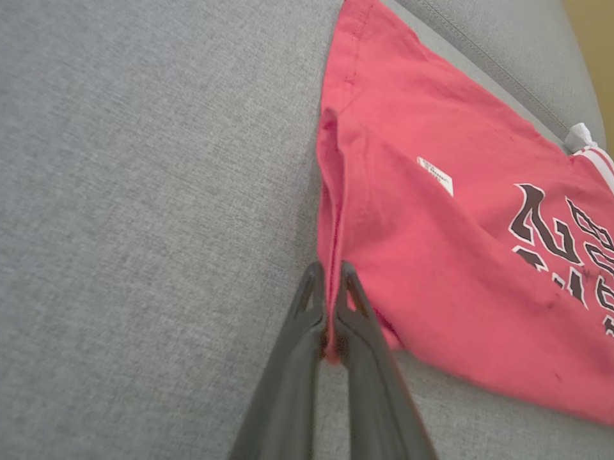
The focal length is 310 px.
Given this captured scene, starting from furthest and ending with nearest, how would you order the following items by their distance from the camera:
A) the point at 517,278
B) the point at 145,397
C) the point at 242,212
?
the point at 517,278, the point at 242,212, the point at 145,397

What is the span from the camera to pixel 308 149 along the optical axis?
0.153 metres

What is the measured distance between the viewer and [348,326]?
0.252 ft

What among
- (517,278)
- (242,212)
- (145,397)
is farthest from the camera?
(517,278)

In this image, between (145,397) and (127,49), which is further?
(127,49)

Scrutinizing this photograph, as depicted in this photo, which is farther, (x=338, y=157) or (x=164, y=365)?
(x=338, y=157)

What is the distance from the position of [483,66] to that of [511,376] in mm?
464

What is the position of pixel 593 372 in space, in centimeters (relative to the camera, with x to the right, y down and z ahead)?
(16.7, 8.3, 16.2)

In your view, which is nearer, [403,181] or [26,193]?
[26,193]

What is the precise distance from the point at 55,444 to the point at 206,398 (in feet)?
0.135

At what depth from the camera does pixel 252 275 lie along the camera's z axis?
0.120m

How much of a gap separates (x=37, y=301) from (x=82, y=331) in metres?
0.015

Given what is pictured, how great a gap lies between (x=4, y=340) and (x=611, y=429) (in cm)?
30.9

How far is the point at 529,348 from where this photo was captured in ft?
0.489

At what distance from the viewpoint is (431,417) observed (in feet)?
0.422

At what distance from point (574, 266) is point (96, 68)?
0.975 feet

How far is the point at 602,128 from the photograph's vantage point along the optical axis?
56.0 centimetres

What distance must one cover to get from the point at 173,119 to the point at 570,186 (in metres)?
0.295

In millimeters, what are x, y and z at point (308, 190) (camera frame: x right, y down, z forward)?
(1, -18, 144)

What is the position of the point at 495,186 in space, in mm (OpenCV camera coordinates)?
(123, -28, 196)

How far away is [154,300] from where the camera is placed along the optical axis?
4.15 inches

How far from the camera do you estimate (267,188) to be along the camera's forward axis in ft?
0.447

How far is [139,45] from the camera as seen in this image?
0.140m
